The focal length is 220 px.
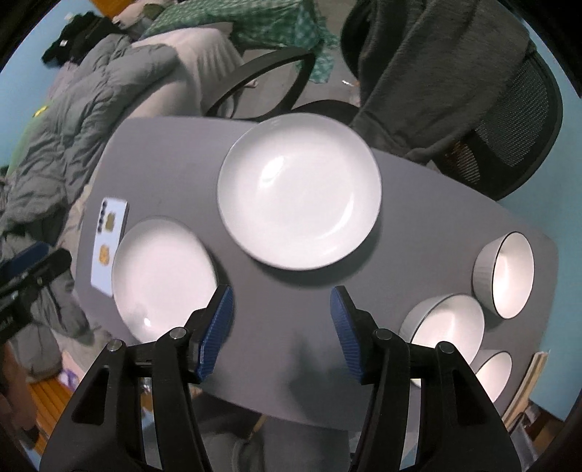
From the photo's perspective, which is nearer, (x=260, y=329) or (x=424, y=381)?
(x=424, y=381)

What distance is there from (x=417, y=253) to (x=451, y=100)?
278 millimetres

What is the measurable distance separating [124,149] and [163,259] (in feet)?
0.72

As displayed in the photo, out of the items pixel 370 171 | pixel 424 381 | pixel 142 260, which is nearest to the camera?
pixel 424 381

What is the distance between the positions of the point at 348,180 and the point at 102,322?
0.43 metres

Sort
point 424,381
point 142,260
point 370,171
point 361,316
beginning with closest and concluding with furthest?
1. point 424,381
2. point 361,316
3. point 370,171
4. point 142,260

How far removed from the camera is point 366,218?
0.681 ft

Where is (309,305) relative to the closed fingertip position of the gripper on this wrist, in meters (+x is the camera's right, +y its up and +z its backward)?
(0.027, -0.037, -0.114)

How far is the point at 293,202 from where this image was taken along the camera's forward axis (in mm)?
236

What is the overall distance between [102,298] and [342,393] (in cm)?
38.9

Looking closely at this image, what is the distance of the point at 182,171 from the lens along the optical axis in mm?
277

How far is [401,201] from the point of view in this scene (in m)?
0.24

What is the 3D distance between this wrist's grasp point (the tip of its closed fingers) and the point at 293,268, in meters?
0.07

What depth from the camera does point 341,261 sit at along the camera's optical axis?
0.798 feet

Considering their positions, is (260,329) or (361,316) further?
(260,329)

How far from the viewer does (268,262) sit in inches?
8.09

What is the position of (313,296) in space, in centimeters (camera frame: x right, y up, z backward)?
(3.2, -6.2, -24.4)

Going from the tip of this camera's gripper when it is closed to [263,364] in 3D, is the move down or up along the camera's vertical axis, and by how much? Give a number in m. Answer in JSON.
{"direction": "down", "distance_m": 0.114}

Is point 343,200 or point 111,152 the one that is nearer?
point 343,200

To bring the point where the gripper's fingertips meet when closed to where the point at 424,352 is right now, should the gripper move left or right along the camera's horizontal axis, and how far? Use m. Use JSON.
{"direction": "right", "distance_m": 0.053}

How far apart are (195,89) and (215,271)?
2.615ft

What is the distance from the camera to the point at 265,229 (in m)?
0.23

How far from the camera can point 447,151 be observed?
32.8 centimetres

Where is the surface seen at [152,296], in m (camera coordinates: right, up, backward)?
(-0.176, -0.076, -0.259)

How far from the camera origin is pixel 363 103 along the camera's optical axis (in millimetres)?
426

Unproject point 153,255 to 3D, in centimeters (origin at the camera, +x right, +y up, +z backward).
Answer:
(-17.2, -2.0, -26.3)

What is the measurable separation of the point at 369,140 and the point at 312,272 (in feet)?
1.15
